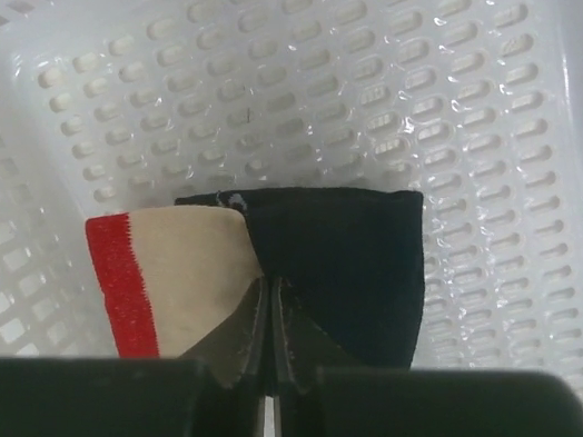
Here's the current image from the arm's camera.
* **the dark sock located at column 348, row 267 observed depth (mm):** 156
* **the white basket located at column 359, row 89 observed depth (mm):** 154
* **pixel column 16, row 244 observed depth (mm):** 151
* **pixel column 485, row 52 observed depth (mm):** 148
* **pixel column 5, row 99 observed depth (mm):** 156
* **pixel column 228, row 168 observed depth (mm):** 165
